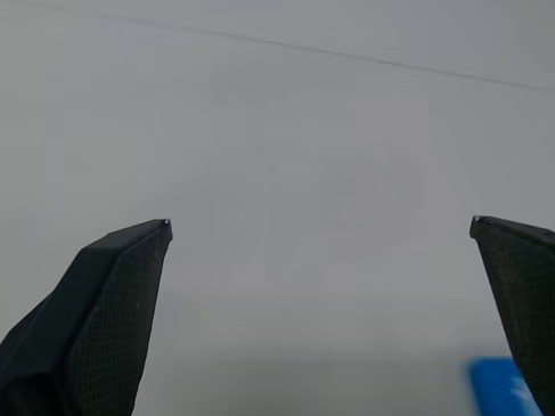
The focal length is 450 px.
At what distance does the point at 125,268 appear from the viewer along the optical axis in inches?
2.95

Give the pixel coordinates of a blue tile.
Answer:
(512, 409)

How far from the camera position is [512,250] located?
8.7 centimetres

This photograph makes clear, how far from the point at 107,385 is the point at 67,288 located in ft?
0.05

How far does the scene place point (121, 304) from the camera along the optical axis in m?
0.07

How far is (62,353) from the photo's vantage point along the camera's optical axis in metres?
0.06

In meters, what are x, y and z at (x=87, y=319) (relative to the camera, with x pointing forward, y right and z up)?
(0.062, -0.026, -0.015)

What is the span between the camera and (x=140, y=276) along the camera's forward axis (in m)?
0.08

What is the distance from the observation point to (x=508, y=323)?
89 mm

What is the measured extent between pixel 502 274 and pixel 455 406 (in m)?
0.07

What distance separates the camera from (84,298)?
2.55 inches

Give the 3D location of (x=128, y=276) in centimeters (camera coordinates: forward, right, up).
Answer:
(7.5, -2.5, -1.1)

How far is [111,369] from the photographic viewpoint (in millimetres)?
68
